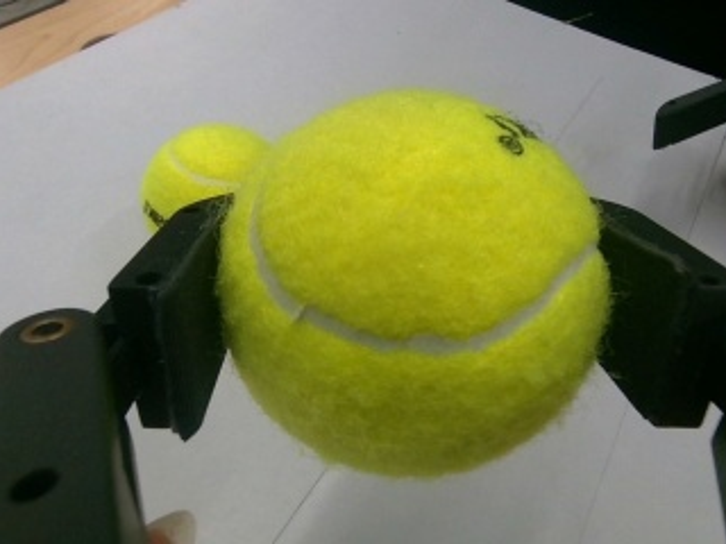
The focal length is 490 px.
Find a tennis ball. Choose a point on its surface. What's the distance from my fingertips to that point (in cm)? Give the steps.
Where the fingertips would meet: at (391, 250), depth ≈ 10.8 cm
Tennis ball: at (411, 286), depth ≈ 7.4 cm
Forward = object depth − fingertip depth = 7.4 − 10.8 = -3.4 cm
Right of the fingertips ≈ 0.2 cm
Down from the fingertips ≈ 0.7 cm
Straight-line distance = √(forward² + right² + down²) = √((-3.4)² + 0.2² + 0.7²) = 3.5 cm
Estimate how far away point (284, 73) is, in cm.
34.0
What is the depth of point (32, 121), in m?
0.290
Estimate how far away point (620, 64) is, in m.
0.384
